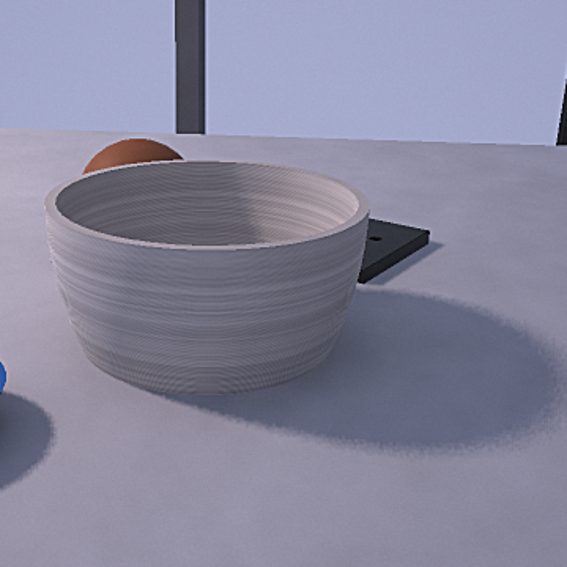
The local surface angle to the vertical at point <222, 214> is 8 degrees.
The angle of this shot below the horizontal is 22 degrees.
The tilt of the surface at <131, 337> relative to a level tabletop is 77 degrees.
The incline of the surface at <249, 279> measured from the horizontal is 87 degrees.
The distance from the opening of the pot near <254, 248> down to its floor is 6 centimetres.
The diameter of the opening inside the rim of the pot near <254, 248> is 13 centimetres.
